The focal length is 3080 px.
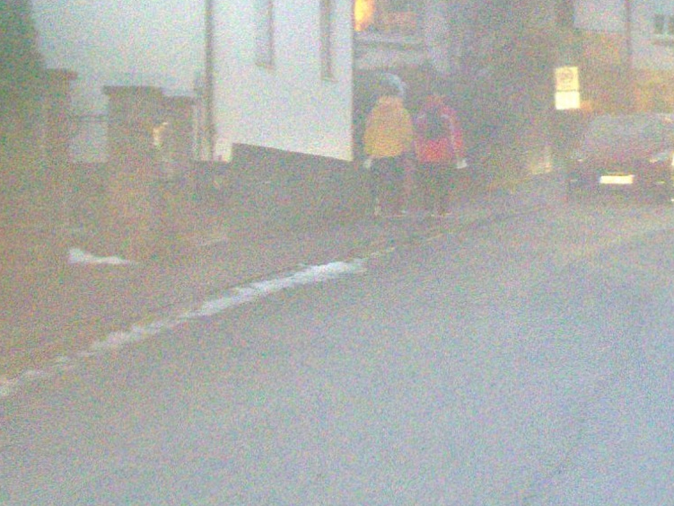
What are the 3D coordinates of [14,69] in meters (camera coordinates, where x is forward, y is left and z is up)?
(22.99, 2.41, 1.36)

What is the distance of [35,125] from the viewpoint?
2340cm

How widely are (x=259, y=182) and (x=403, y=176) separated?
5.70 metres

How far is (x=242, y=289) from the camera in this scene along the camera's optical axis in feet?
85.3

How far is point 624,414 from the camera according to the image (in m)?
16.3

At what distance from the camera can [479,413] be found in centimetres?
1590

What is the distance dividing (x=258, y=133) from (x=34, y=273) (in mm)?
9786

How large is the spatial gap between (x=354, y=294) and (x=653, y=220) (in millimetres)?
23802

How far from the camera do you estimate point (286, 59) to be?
3550 centimetres

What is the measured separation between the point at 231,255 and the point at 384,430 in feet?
49.1

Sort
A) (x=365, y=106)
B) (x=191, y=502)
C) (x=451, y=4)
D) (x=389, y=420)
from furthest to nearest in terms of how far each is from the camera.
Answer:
(x=451, y=4)
(x=365, y=106)
(x=389, y=420)
(x=191, y=502)

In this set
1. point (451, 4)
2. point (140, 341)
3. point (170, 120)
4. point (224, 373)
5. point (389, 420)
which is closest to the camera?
point (389, 420)

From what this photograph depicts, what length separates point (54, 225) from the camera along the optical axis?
82.7ft

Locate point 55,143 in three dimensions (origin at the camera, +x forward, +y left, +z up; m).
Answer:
(24.07, 2.21, 0.86)

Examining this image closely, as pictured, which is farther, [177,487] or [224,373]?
[224,373]

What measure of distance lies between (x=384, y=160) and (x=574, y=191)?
1026cm

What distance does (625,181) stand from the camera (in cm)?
4920

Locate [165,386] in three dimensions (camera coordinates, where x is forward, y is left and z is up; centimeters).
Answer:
(1720, 96, -74)

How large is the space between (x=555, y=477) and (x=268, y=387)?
3.82 meters

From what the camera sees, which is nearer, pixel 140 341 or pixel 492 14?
pixel 140 341

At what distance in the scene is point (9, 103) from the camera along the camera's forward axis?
2286cm

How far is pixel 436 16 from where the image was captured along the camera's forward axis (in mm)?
55947

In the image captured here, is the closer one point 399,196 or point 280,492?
point 280,492
